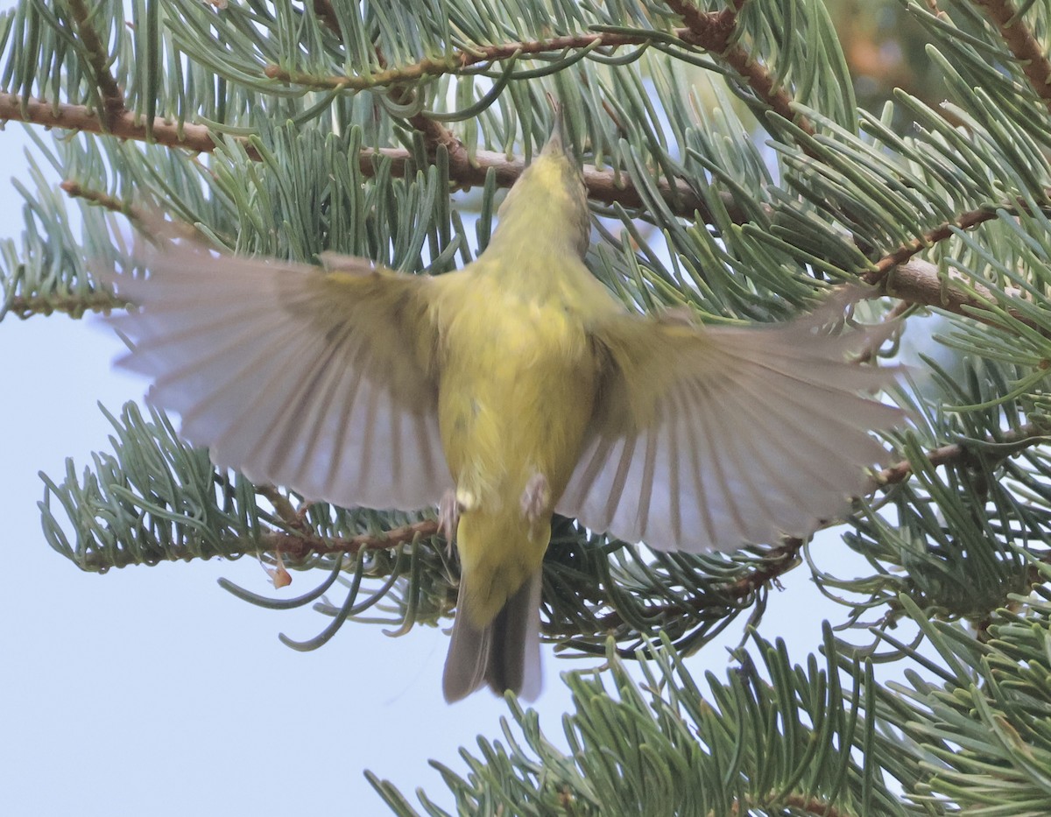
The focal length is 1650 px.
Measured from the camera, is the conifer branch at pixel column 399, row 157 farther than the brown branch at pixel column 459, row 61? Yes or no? yes
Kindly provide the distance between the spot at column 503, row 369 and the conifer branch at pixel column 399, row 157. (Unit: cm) around 5.8 centimeters
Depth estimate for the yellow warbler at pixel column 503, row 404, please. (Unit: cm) around 38.6 centimeters
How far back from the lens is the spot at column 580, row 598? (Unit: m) around 0.394 meters
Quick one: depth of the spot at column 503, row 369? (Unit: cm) around 38.7 centimeters
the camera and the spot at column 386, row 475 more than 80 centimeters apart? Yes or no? no
